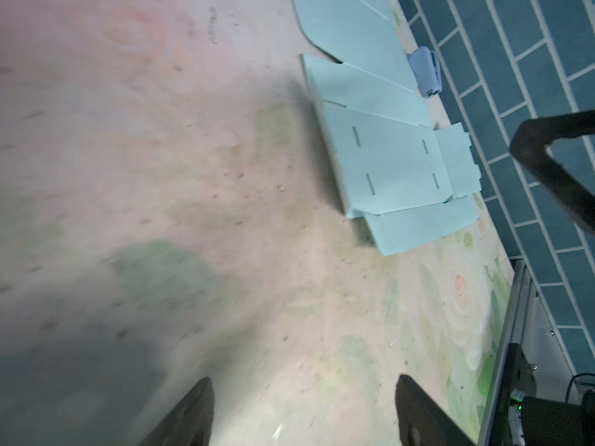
[request] Am I right that point (580, 106) is closer to the camera than point (140, 134), or not?
[reply] Nope
[request] Distance of point (57, 145) from the lens, in centimeters?
[reply] 11.3cm
[request] Can you tell me whether point (236, 271) or point (584, 285) is closer to the camera?
[reply] Point (236, 271)
[request] Could you check if point (526, 404) is closer to the camera than 10cm?
[reply] Nope
[request] I'm checking: point (75, 62) further than 9cm from the camera?
[reply] Yep
